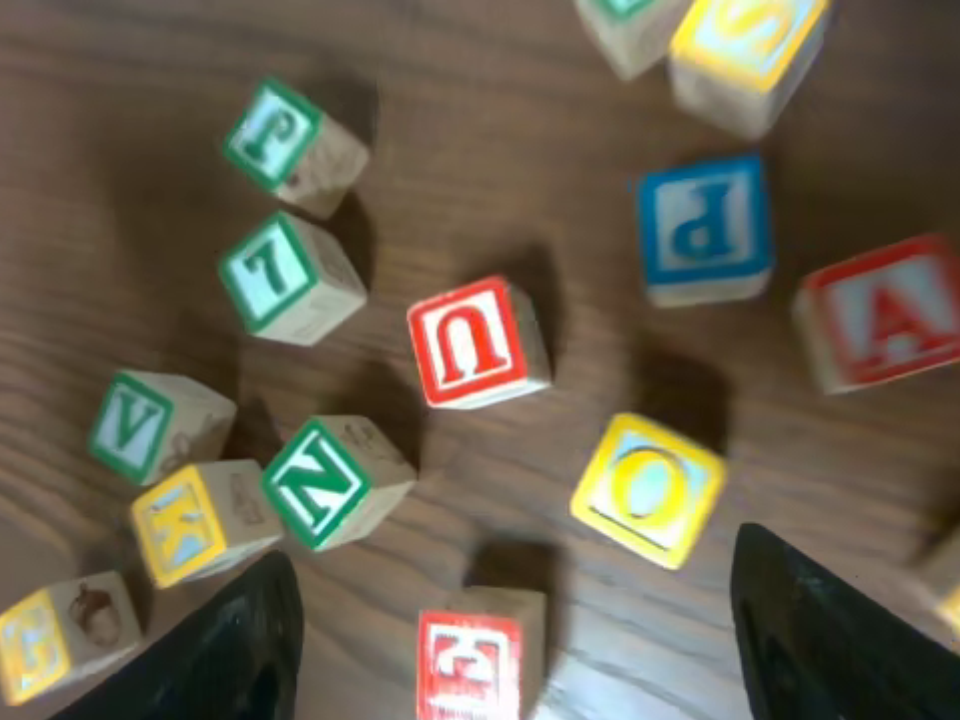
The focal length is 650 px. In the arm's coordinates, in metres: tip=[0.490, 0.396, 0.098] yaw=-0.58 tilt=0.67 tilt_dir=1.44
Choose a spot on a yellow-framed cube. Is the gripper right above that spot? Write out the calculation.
Yellow-framed cube: at (652, 484)
Where the gripper would land: (610, 531)
Offset right in the picture ~ 0.016 m
Offset up in the picture ~ 0.014 m
Picture right, in the arm's axes = (cos(yaw), sin(yaw)) = (cos(-0.58), sin(-0.58)) = (0.836, -0.548)
Picture up, in the arm's axes = (-sin(yaw), cos(yaw)) = (0.548, 0.836)
Move = offset right * picture right + offset up * picture up = 0.016 * (0.836, -0.548) + 0.014 * (0.548, 0.836) = (0.021, 0.003) m
Goal = tip + move = (0.490, 0.396) + (0.021, 0.003) = (0.511, 0.399) m
Distance to move = sqrt(0.021**2 + 0.003**2) = 0.021 m
Lined up (within 0.02 m)? 0.021 >= 0.02, so no
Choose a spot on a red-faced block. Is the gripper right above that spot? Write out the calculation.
Red-faced block: at (888, 311)
Where the gripper would land: (610, 531)
Offset right in the picture ~ 0.070 m
Offset up in the picture ~ 0.054 m
Picture right, in the arm's axes = (cos(yaw), sin(yaw)) = (cos(-0.58), sin(-0.58)) = (0.836, -0.548)
Picture up, in the arm's axes = (-sin(yaw), cos(yaw)) = (0.548, 0.836)
Move = offset right * picture right + offset up * picture up = 0.070 * (0.836, -0.548) + 0.054 * (0.548, 0.836) = (0.088, 0.007) m
Goal = tip + move = (0.490, 0.396) + (0.088, 0.007) = (0.578, 0.403) m
Distance to move = sqrt(0.088**2 + 0.007**2) = 0.088 m
Lined up (within 0.02 m)? 0.088 >= 0.02, so no
